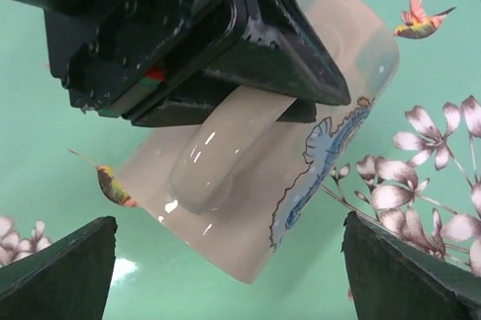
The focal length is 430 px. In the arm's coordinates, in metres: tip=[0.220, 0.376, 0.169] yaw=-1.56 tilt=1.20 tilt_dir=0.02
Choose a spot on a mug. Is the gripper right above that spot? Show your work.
Mug: pixel (222, 176)
Spot straight below the gripper: (230, 239)
Offset right in the picture: about -0.003 m
Offset up in the picture: about 0.015 m
Picture right, in the arm's axes = (cos(yaw), sin(yaw)) = (cos(-1.56), sin(-1.56)) = (0.011, -1.000)
Picture up, in the arm's axes = (-sin(yaw), cos(yaw)) = (1.000, 0.011)
Move = offset right * picture right + offset up * picture up = -0.003 * (0.011, -1.000) + 0.015 * (1.000, 0.011) = (0.015, 0.003) m
Goal = tip + move = (0.220, 0.376) + (0.015, 0.003) = (0.235, 0.379) m
Length of the move = sqrt(0.015^2 + 0.003^2) = 0.015 m
Lined up (within 0.02 m)? 0.015 < 0.02, so yes
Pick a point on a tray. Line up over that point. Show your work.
Tray: pixel (3, 128)
Spot straight below the gripper: (230, 239)
Offset right in the picture: about -0.177 m
Offset up in the picture: about 0.105 m
Picture right, in the arm's axes = (cos(yaw), sin(yaw)) = (cos(-1.56), sin(-1.56)) = (0.011, -1.000)
Picture up, in the arm's axes = (-sin(yaw), cos(yaw)) = (1.000, 0.011)
Move = offset right * picture right + offset up * picture up = -0.177 * (0.011, -1.000) + 0.105 * (1.000, 0.011) = (0.103, 0.178) m
Goal = tip + move = (0.220, 0.376) + (0.103, 0.178) = (0.323, 0.554) m
Length of the move = sqrt(0.103^2 + 0.178^2) = 0.206 m
Lined up before the move (within 0.02 m)? 0.206 >= 0.02, so no
